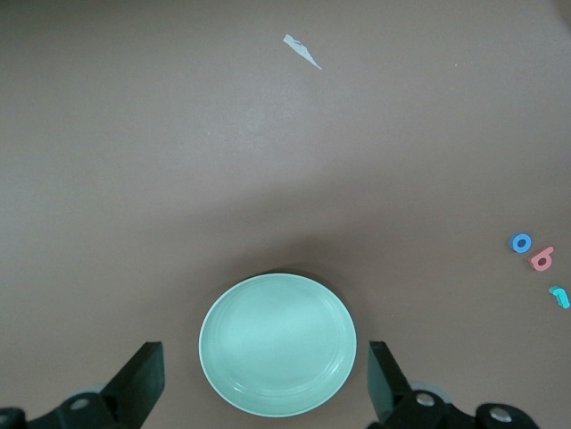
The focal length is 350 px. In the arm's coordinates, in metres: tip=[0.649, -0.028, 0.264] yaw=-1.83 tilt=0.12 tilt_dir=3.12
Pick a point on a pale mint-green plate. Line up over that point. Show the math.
Pale mint-green plate: at (278, 340)
Spot straight below the gripper: (273, 224)
Offset right in the picture ≈ 0.002 m
Offset up in the picture ≈ -0.154 m
Picture right, in the arm's axes = (cos(yaw), sin(yaw)) = (cos(-1.83), sin(-1.83)) = (-0.256, -0.967)
Picture up, in the arm's axes = (-sin(yaw), cos(yaw)) = (0.967, -0.256)
Move = offset right × picture right + offset up × picture up = 0.002 × (-0.256, -0.967) + (-0.154) × (0.967, -0.256) = (-0.149, 0.037) m
New position = tip + move = (0.649, -0.028) + (-0.149, 0.037) = (0.500, 0.009) m
Distance to move = √((-0.149)² + 0.037²) = 0.154 m
Already lined up (within 0.02 m)? 0.154 ≥ 0.02, so no
